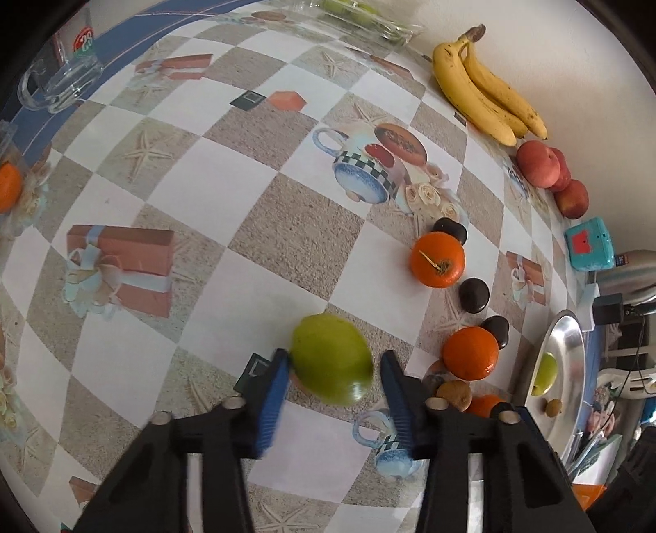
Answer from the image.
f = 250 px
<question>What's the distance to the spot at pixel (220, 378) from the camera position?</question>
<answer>122 mm</answer>
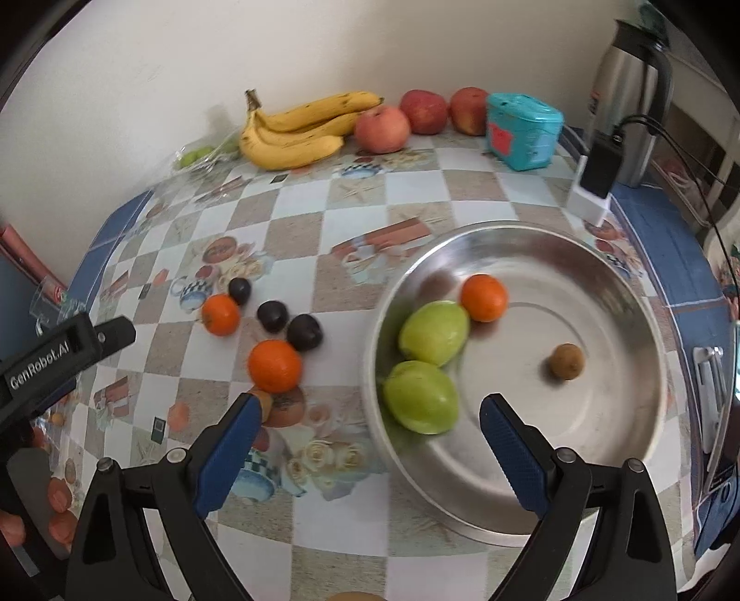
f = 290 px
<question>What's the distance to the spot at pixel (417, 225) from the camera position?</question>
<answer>261 mm</answer>
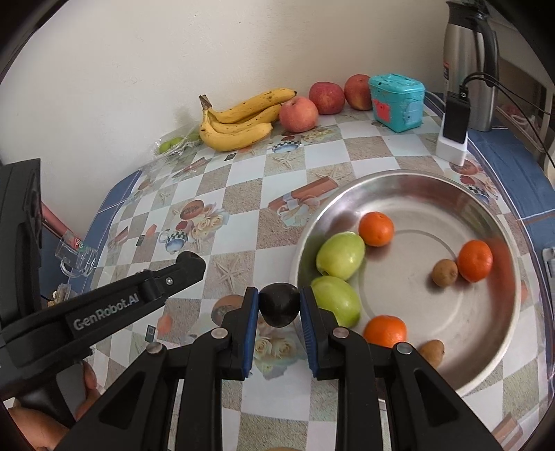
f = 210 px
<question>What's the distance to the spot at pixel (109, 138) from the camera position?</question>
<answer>504 mm</answer>
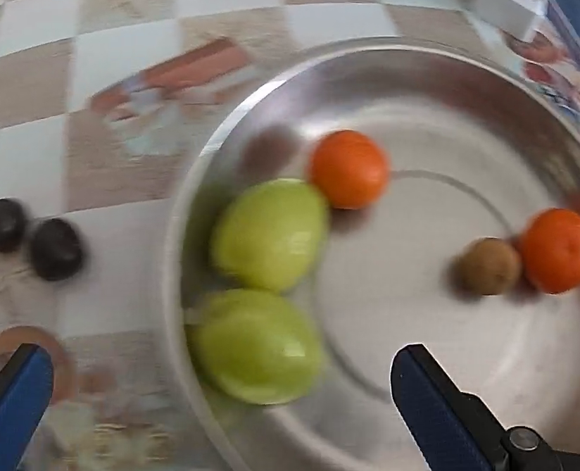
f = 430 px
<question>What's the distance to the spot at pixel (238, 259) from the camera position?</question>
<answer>158 mm</answer>
